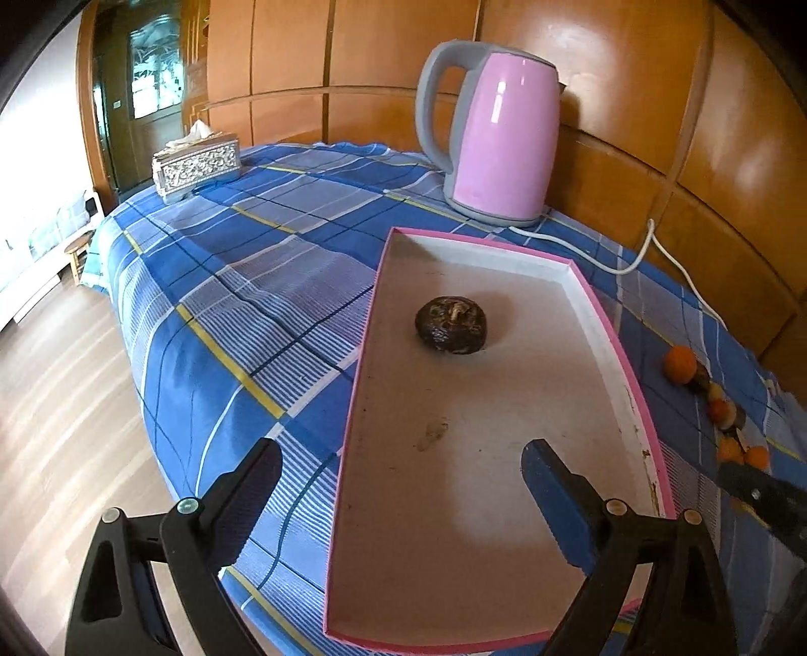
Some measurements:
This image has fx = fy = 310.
Prompt: Taking the pink-rimmed tray @ (x=632, y=398) as the reference, is the kettle farther or closer from the camera's point of view?
A) farther
B) closer
Response: A)

Prompt: I'm curious, is the dark round fruit @ (x=451, y=323) wider than 100mm?
A) No
B) Yes
Response: A)

Prompt: in the image, relative to the dark round fruit @ (x=451, y=323), is the pink-rimmed tray @ (x=632, y=398) left or right?
A) right
B) left
Response: A)

Prompt: To reach the pink-rimmed tray @ (x=632, y=398), which way would the kettle need to slide across the image, right or left?
A) right
B) left
Response: A)

Prompt: Which direction on screen, down or up, brings the kettle to the dark round fruit @ (x=451, y=323)?
A) down
B) up
Response: A)

